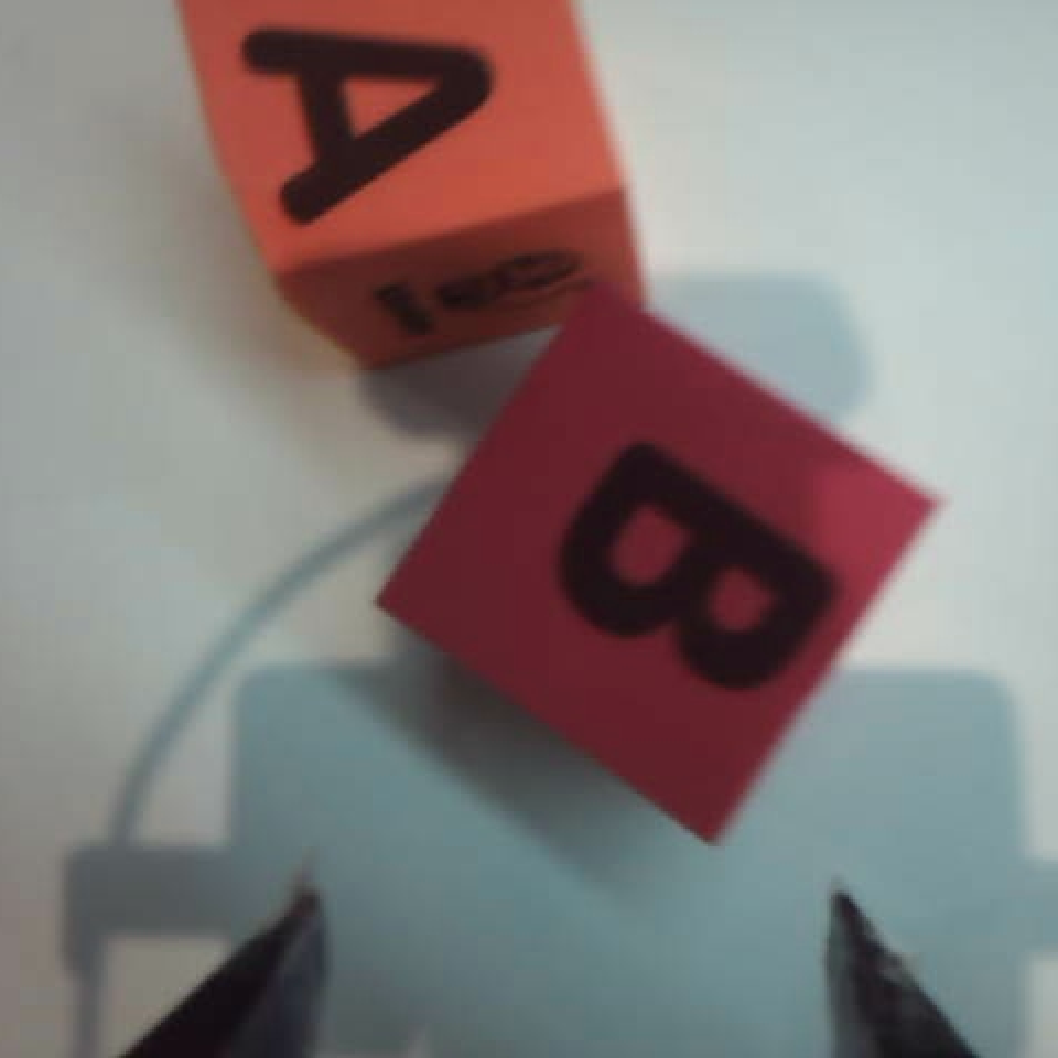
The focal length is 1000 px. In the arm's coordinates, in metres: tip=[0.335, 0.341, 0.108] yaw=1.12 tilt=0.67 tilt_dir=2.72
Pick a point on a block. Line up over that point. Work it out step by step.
Block: pixel (417, 153)
Going straight down, the gripper lands at: (629, 799)
Offset right in the picture ≈ -0.024 m
Offset up in the picture ≈ 0.087 m
Picture right, in the arm's axes = (cos(yaw), sin(yaw)) = (cos(1.12), sin(1.12)) = (0.436, 0.900)
Picture up, in the arm's axes = (-sin(yaw), cos(yaw)) = (-0.900, 0.436)
Move = offset right × picture right + offset up × picture up = -0.024 × (0.436, 0.900) + 0.087 × (-0.900, 0.436) = (-0.089, 0.016) m
Target = tip + move = (0.335, 0.341) + (-0.089, 0.016) = (0.246, 0.357) m
Length of the move = √((-0.089)² + 0.016²) = 0.090 m
Lined up before moving (within 0.02 m)? 0.090 ≥ 0.02, so no
